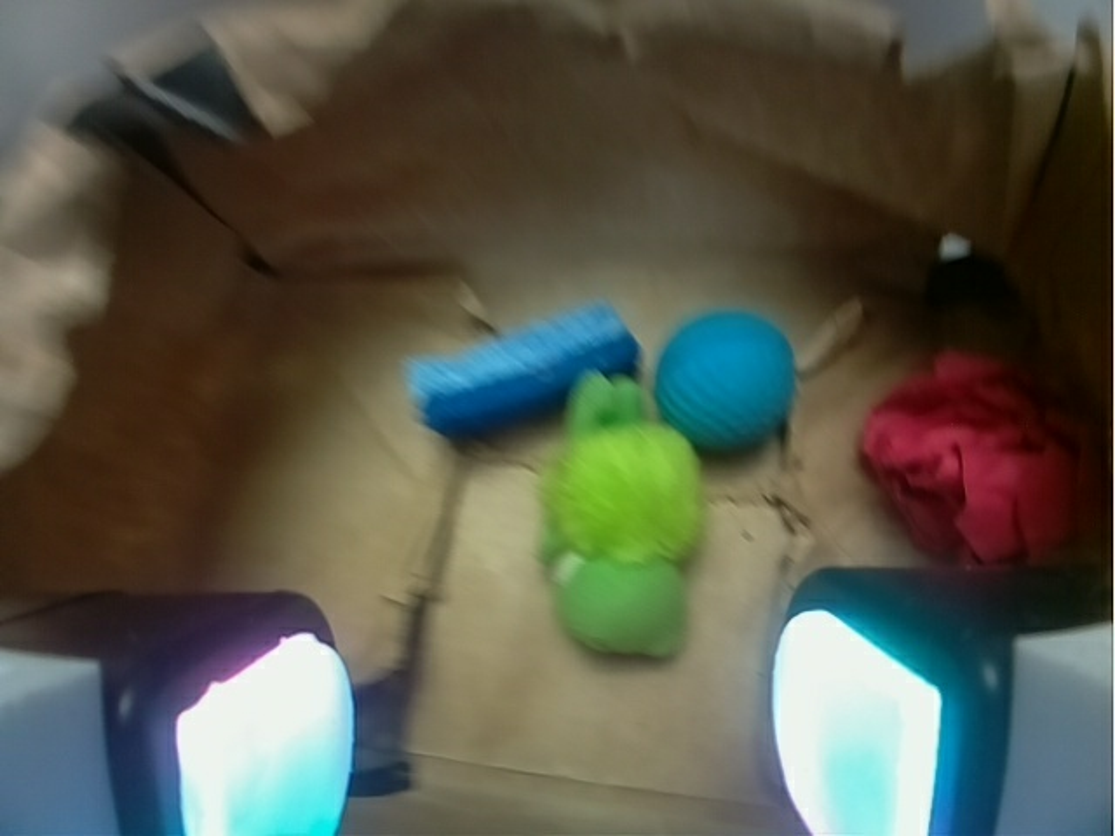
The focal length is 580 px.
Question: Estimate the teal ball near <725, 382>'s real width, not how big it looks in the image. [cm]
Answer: 4 cm.

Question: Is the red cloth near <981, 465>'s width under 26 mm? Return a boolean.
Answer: False

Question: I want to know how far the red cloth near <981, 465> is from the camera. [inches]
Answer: 5 in.

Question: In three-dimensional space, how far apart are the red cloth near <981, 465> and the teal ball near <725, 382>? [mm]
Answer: 61 mm.

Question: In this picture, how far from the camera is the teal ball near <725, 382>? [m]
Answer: 0.15 m.

